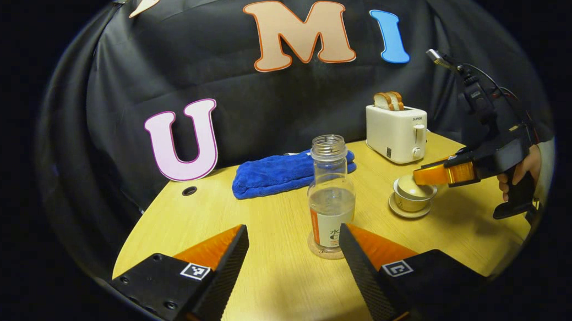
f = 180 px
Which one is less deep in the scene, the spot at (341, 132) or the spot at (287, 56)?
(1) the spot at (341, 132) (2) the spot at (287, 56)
2
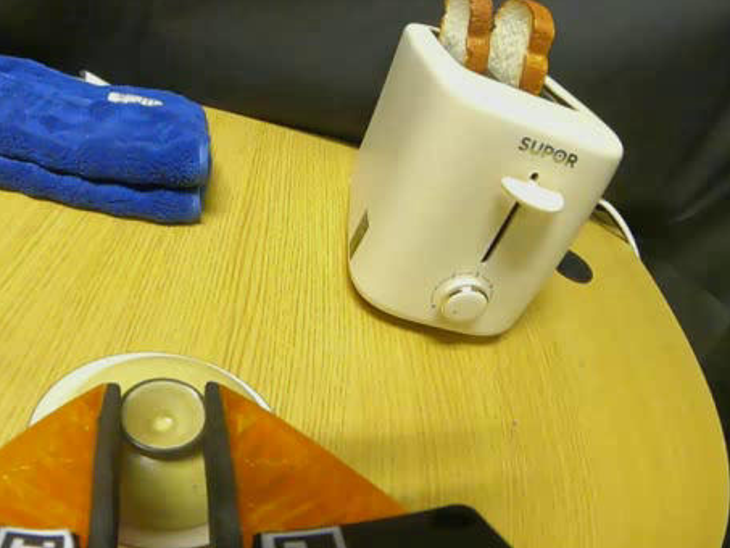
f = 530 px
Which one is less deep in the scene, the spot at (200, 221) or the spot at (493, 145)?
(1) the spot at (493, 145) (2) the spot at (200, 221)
1
